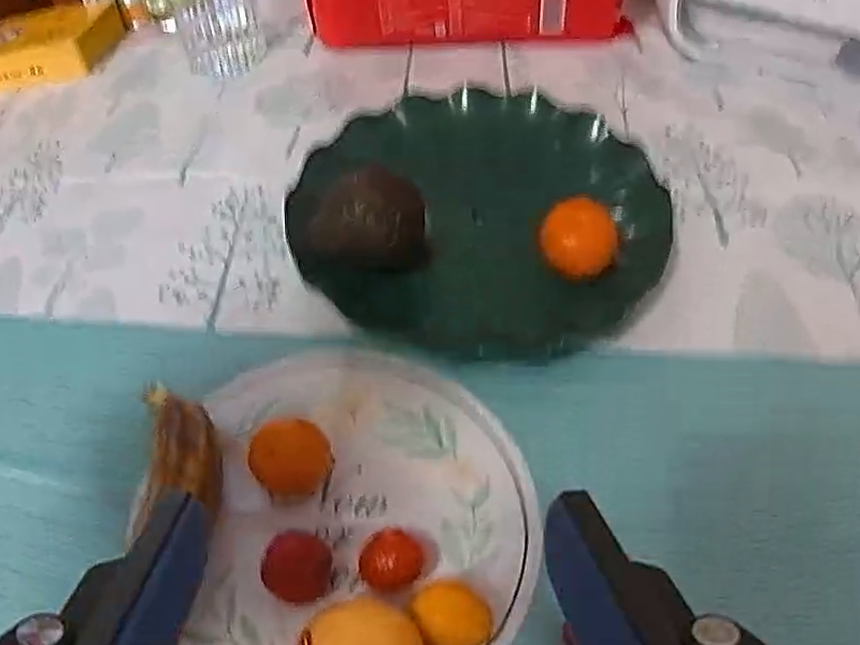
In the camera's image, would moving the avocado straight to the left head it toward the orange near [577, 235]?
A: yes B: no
B
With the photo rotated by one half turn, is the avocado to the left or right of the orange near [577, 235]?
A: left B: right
B
